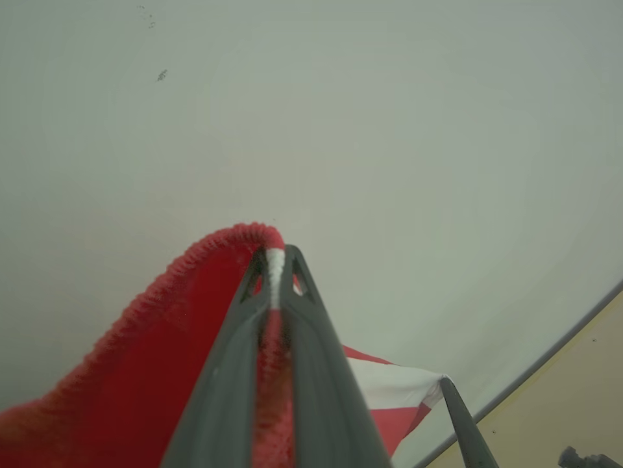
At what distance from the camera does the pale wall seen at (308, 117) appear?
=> 28.6cm
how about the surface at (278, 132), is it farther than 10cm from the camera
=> Yes
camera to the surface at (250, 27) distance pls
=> 24.1cm
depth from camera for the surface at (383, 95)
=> 31.6cm
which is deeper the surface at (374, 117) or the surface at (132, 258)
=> The surface at (374, 117)
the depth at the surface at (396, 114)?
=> 33.1cm
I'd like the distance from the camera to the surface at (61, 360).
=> 26.3cm
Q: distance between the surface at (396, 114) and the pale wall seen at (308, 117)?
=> 9.9cm
